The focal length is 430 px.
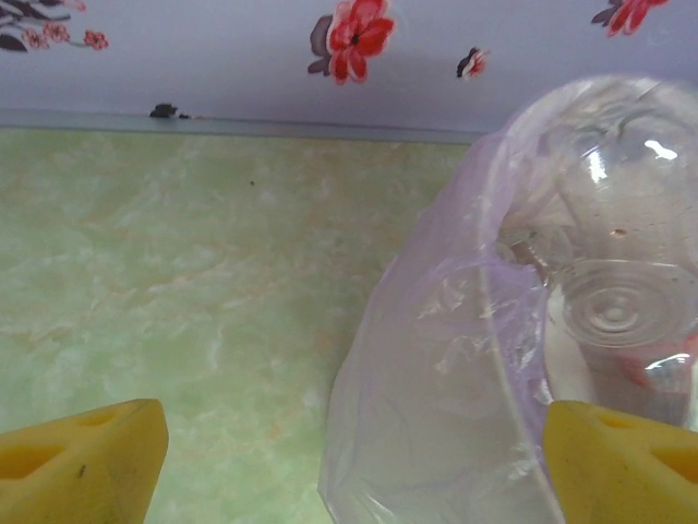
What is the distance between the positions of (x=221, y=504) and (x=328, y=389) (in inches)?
5.00

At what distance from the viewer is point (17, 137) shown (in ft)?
1.402

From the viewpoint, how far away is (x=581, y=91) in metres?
0.193

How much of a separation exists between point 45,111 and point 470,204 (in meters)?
0.509

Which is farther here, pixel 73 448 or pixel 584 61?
pixel 584 61

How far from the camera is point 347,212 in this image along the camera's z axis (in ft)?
1.617

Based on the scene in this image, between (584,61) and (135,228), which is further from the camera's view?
(584,61)

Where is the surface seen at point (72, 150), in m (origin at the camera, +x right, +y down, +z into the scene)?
(-0.284, -0.115, 0.436)

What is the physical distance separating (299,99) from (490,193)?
0.428 m

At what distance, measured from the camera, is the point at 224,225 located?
44.4cm

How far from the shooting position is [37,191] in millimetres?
408

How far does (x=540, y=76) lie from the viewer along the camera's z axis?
56.0cm

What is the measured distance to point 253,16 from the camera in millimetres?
417

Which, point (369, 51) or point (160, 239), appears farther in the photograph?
point (369, 51)

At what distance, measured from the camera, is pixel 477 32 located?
0.481 metres

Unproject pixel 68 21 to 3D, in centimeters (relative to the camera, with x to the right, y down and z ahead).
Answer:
(-25.7, -22.0, 38.8)

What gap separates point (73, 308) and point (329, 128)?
355 millimetres

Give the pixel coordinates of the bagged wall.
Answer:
(436, 382)
